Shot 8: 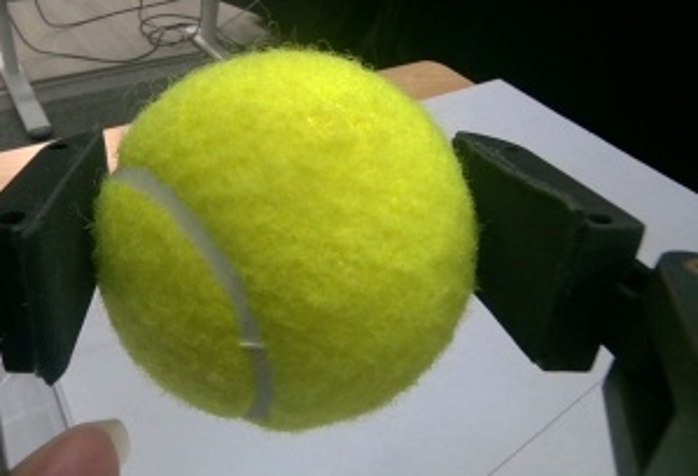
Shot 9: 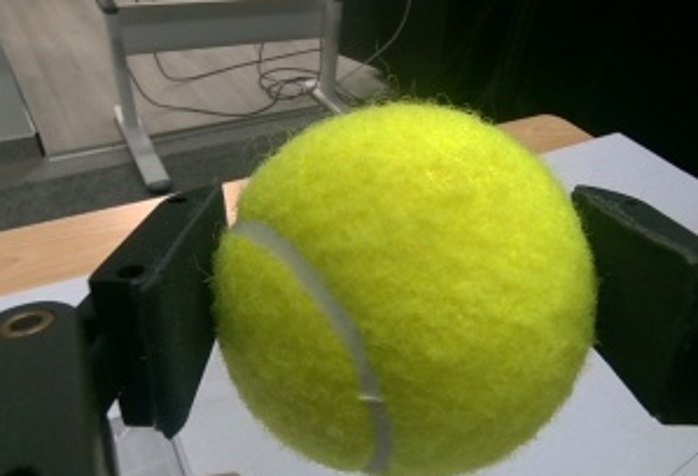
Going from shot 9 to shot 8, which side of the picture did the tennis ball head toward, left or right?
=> left
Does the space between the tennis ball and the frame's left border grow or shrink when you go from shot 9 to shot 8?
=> shrink
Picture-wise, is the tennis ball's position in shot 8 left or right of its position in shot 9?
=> left
